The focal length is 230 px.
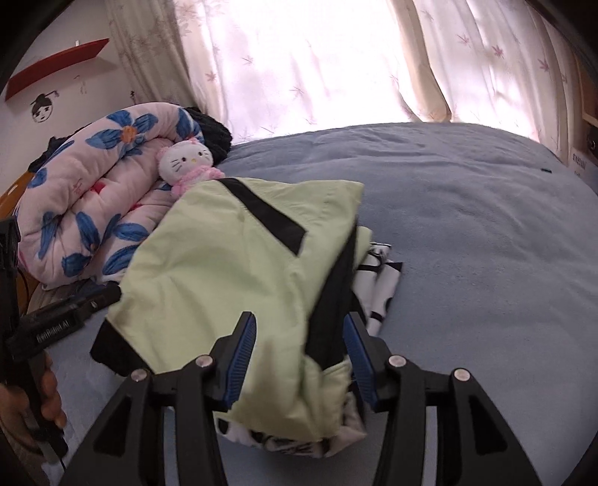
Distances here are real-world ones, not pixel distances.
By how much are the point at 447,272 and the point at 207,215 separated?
30.8 cm

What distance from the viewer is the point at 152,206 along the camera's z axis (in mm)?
528

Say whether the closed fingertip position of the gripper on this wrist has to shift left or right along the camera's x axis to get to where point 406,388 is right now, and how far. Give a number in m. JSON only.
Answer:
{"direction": "right", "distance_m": 0.033}

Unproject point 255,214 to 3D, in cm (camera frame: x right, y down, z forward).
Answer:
(-5.3, -5.2, 26.8)

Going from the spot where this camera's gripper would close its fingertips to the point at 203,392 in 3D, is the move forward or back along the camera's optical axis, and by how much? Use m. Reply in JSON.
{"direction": "back", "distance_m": 0.069}

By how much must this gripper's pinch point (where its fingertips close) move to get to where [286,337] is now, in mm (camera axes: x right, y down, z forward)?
(-11, 19, 23)

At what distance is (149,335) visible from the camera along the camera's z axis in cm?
17.6

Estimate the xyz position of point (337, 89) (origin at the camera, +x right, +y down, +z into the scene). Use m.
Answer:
(0.150, -0.666, 0.723)

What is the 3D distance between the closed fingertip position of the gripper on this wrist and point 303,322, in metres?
0.03

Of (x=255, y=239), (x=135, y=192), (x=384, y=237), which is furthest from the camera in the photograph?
(x=135, y=192)

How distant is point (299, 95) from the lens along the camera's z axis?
769 mm

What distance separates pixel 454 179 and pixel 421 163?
0.10m

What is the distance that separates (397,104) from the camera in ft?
2.29

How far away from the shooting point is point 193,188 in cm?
32.8

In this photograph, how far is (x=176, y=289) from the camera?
0.683ft

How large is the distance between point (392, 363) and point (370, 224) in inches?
11.20

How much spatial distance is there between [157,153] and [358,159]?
575 millimetres

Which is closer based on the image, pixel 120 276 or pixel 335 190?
pixel 335 190

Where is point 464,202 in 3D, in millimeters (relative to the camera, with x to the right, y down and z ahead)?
(282, -95, 312)

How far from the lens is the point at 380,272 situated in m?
0.24

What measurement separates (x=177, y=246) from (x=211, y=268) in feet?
0.21

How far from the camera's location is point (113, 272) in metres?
0.42

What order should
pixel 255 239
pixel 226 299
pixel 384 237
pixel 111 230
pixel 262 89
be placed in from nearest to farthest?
pixel 226 299 < pixel 255 239 < pixel 384 237 < pixel 111 230 < pixel 262 89

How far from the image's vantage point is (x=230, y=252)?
0.23 m

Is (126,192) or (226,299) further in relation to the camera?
(126,192)

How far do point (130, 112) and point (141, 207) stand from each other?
27.1 cm
